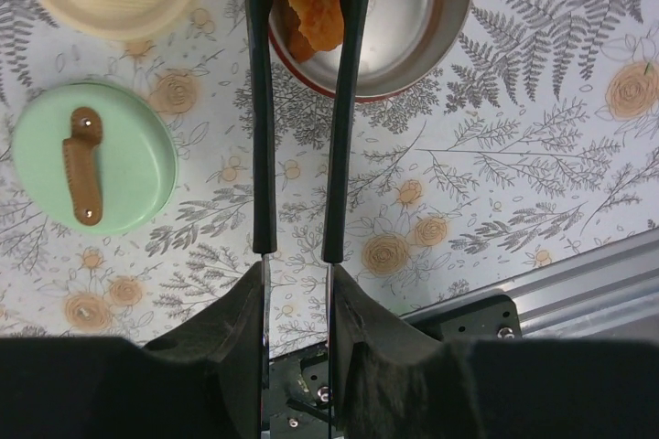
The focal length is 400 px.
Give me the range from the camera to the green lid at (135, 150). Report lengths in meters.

approximately 0.265m

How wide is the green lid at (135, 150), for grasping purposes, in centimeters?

approximately 10.6cm

